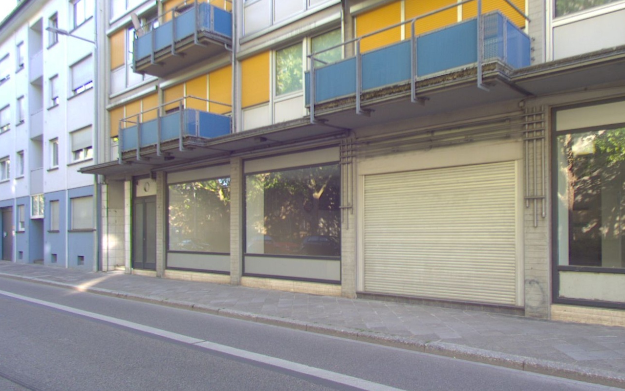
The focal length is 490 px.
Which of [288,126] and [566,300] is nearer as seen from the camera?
[566,300]

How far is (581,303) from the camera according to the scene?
7298 mm

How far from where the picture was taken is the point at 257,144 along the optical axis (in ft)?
40.3

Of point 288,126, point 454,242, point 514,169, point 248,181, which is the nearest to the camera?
point 514,169

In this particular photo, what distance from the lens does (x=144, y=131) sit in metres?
14.1

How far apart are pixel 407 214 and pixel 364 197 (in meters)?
1.12

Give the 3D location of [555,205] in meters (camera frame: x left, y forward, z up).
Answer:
(-3.89, 7.65, -0.16)

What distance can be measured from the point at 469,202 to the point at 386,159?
80.4 inches

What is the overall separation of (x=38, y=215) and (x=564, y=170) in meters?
24.2

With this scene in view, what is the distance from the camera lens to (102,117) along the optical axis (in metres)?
19.2

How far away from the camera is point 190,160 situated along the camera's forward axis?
14.8 metres

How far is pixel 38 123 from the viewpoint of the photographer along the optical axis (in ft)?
81.0

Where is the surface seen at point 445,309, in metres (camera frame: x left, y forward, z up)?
(-2.49, 8.87, -2.05)

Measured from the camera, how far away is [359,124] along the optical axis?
10054mm

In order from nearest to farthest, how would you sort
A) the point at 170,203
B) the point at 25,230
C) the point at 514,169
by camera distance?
the point at 514,169 → the point at 170,203 → the point at 25,230

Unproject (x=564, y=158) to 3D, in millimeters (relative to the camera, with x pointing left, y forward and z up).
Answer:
(-4191, 7981, 592)

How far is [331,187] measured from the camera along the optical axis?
20.7m

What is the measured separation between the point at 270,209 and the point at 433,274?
35.8 feet

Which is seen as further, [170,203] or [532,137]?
[170,203]

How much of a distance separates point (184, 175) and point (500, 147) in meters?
9.95

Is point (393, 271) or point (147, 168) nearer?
point (393, 271)

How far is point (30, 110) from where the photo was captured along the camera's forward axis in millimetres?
25709

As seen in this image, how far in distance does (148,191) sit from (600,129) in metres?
13.8
